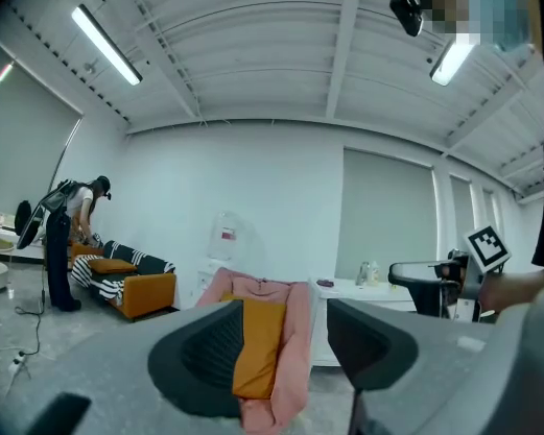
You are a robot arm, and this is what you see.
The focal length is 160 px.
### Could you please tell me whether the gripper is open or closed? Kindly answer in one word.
Open

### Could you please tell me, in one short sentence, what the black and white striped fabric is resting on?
The striped fabric is on the orange-brown armchair or sofa.

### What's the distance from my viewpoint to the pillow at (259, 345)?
The pillow at (259, 345) sits about 0.61 meters away.

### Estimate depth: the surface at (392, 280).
Around 0.19 meters.

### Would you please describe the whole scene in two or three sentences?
This is a bright room with white walls, a white beamed ceiling and tube lights, seen past a dark gripper. A pink chair with a mustard-coloured cushion stands in the middle, with white furniture behind it. On the left, a person wearing a cap leans over an orange-brown seat draped with striped fabric.

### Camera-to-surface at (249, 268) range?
That's 1.65 meters.

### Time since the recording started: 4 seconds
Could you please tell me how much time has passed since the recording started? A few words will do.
4 seconds

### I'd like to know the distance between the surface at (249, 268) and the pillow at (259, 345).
I'd say 1.06 meters.

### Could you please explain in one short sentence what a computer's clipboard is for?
A clipboard temporarily holds copied or cut content so that it can be pasted elsewhere.

